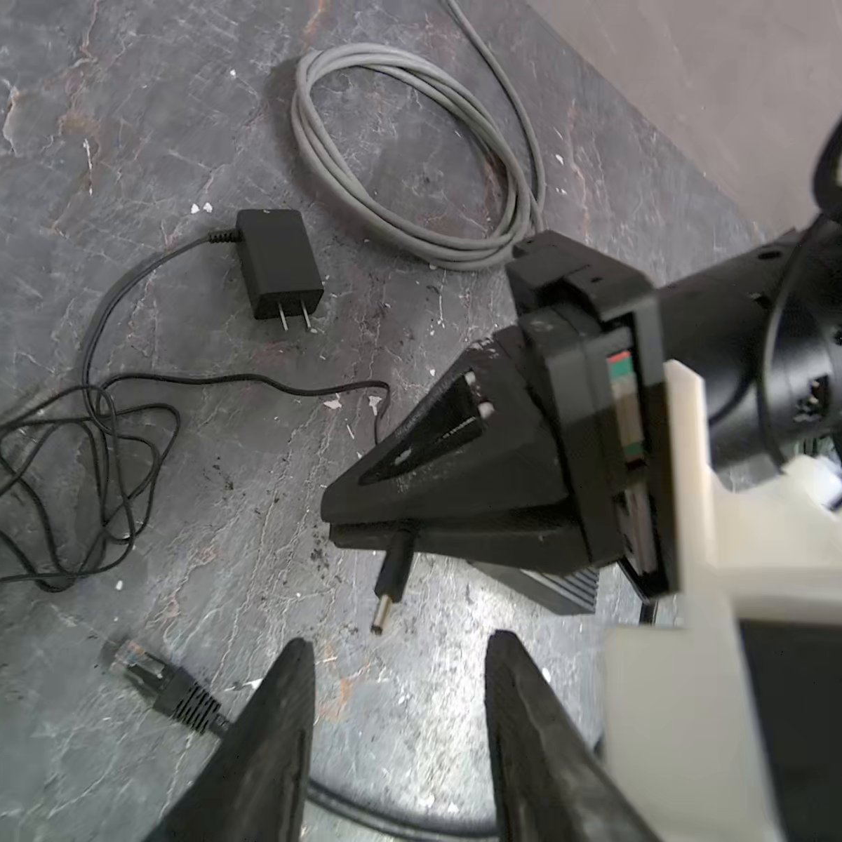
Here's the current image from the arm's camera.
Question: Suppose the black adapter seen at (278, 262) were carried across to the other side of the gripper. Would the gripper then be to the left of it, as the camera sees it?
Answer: yes

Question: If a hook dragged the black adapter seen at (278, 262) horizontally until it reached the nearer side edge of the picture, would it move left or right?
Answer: left

